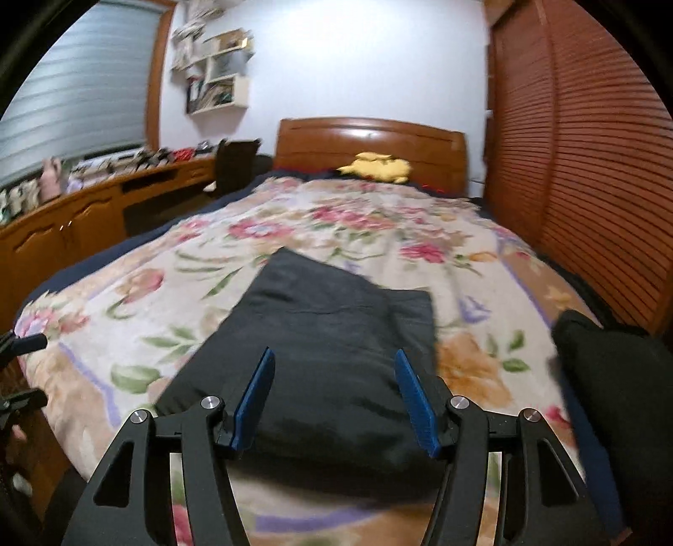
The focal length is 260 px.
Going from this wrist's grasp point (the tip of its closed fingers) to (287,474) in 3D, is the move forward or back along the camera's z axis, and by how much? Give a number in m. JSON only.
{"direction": "forward", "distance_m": 0.047}

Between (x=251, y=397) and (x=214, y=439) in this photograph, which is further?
(x=251, y=397)

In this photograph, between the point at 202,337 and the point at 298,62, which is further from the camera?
the point at 298,62

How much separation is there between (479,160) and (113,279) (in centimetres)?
221.4

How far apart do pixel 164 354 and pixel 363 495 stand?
296 mm

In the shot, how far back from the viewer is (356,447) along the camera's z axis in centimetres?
15.7

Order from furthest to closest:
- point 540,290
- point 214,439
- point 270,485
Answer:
point 540,290
point 270,485
point 214,439

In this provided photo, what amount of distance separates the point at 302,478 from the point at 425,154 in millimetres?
1967

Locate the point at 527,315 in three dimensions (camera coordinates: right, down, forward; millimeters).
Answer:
(366, 54, 402)

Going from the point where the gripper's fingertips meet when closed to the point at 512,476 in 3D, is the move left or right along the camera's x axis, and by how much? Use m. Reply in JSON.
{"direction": "right", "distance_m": 0.052}

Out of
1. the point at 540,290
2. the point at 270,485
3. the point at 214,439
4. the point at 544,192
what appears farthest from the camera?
the point at 544,192

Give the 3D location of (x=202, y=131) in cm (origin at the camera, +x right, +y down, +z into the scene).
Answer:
(-119.3, -141.4, 190.6)

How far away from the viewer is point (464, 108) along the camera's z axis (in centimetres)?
148.3

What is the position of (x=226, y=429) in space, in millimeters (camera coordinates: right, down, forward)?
(-32, 42, 66)

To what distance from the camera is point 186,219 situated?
0.919m

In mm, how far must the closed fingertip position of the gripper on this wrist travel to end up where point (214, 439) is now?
77

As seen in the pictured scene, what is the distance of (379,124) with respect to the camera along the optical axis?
165.4 cm

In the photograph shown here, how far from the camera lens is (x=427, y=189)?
5.214 ft

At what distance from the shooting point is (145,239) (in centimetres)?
71.6

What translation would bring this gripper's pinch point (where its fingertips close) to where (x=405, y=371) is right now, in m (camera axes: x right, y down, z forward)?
(0.028, -0.002, -0.029)

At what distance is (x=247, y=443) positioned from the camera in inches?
2.76

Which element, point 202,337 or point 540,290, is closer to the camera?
point 202,337

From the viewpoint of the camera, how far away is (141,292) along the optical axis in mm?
434

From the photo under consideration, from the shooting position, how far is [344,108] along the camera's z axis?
5.525 ft

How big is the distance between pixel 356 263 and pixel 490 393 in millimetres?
390

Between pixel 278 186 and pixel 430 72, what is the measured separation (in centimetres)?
146.8

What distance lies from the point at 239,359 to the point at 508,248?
0.752 m
